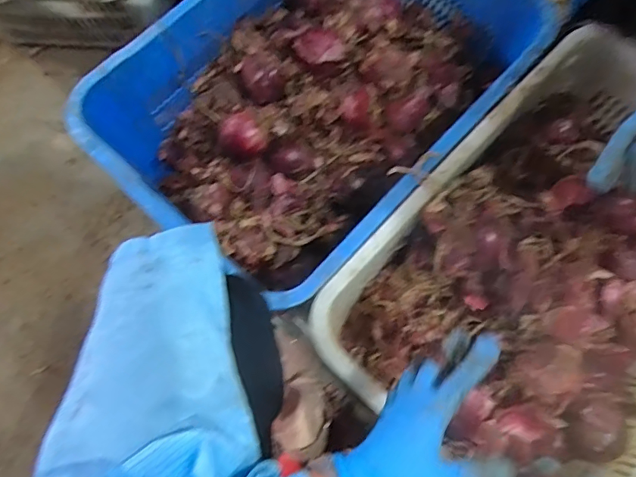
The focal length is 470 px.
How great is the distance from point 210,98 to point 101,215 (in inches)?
12.72

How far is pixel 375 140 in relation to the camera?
2.284ft

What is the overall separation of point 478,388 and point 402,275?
0.182m

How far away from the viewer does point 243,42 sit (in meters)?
0.741

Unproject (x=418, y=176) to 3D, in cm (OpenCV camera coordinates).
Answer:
(12.5, -7.8, 58.5)

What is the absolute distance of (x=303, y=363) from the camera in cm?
75.3

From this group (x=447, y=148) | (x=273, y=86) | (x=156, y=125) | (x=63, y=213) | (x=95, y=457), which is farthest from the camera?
(x=63, y=213)

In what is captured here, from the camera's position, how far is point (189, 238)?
1.414 ft

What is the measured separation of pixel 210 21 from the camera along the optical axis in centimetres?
71.2

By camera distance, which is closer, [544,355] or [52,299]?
[544,355]

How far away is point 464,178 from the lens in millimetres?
657

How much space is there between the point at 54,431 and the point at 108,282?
0.453ft

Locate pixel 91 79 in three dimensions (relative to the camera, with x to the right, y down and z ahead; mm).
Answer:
(-307, -216, 635)

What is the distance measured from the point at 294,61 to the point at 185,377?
49.8 cm

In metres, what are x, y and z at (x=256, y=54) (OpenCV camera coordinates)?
(-0.095, -0.283, 0.721)

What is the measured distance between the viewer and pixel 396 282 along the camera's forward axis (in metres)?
0.695

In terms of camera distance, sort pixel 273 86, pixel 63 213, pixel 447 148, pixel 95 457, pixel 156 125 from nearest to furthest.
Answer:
pixel 95 457
pixel 447 148
pixel 273 86
pixel 156 125
pixel 63 213

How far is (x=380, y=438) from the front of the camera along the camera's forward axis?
0.404 m

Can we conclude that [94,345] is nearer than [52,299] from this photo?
Yes

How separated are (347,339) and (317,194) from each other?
233mm

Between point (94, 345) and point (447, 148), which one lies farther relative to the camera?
point (447, 148)

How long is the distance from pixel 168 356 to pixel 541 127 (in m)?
0.687

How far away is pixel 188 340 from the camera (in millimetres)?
404
